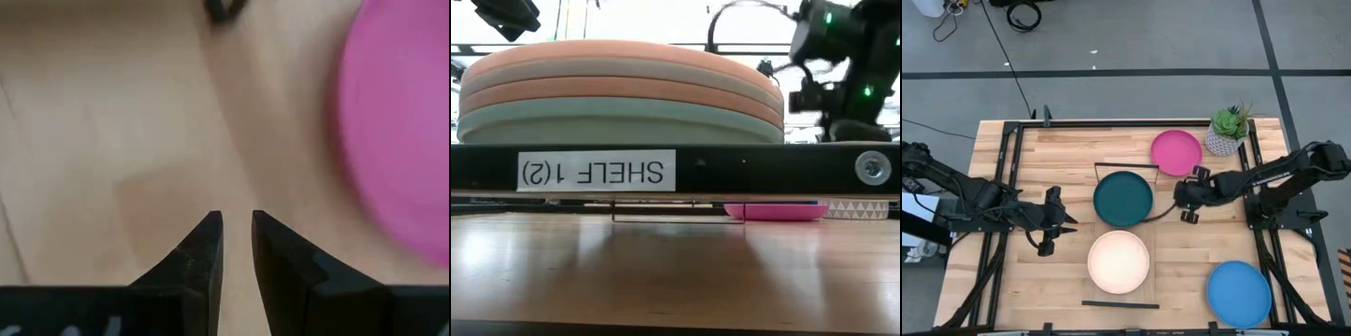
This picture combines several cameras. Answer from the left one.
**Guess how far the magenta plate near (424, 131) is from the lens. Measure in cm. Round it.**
roughly 22 cm

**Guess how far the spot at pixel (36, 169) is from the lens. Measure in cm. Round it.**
roughly 13 cm

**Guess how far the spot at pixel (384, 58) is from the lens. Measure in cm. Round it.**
roughly 21 cm

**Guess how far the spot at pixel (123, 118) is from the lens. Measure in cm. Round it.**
roughly 15 cm

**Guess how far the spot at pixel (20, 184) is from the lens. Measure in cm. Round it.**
roughly 13 cm

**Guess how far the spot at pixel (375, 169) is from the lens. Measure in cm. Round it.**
roughly 20 cm

